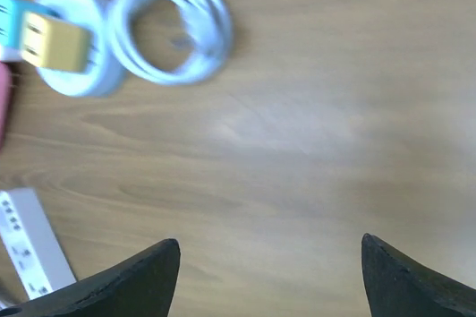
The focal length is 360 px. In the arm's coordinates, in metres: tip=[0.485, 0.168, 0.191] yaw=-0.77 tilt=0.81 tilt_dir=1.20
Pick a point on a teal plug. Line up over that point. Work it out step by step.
Teal plug: pixel (10, 8)
Going straight down, the gripper lands at: (348, 196)
Gap right in the image ≈ -0.264 m
Gap up in the image ≈ 0.158 m
Image right, in the arm's axes = (cos(yaw), sin(yaw)) = (cos(-0.77), sin(-0.77)) = (0.718, -0.696)
Image up, in the arm's axes = (-sin(yaw), cos(yaw)) = (0.696, 0.718)
Move = gap right × image right + gap up × image up = -0.264 × (0.718, -0.696) + 0.158 × (0.696, 0.718) = (-0.080, 0.297) m
Goal = tip + move = (0.485, 0.168) + (-0.080, 0.297) = (0.405, 0.465) m
Length of the move = √((-0.080)² + 0.297²) = 0.308 m
Lined up before moving (within 0.02 m)? 0.308 ≥ 0.02, so no
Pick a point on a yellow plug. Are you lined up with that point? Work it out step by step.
Yellow plug: pixel (54, 44)
Going straight down, the gripper lands at: (348, 196)
Gap right in the image ≈ -0.229 m
Gap up in the image ≈ 0.128 m
Image right, in the arm's axes = (cos(yaw), sin(yaw)) = (cos(-0.77), sin(-0.77)) = (0.718, -0.696)
Image up, in the arm's axes = (-sin(yaw), cos(yaw)) = (0.696, 0.718)
Move = gap right × image right + gap up × image up = -0.229 × (0.718, -0.696) + 0.128 × (0.696, 0.718) = (-0.075, 0.251) m
Goal = tip + move = (0.485, 0.168) + (-0.075, 0.251) = (0.410, 0.419) m
Length of the move = √((-0.075)² + 0.251²) = 0.262 m
Lined up (within 0.02 m)? 0.262 ≥ 0.02, so no
